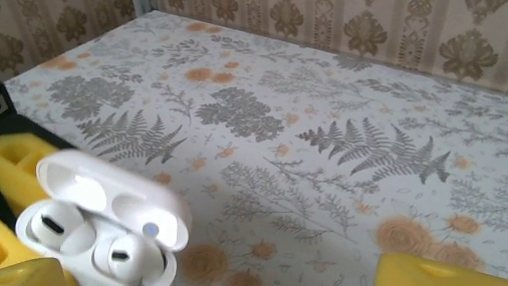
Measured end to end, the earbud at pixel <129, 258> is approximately 1 inch.
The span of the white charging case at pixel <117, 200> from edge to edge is 2 inches.
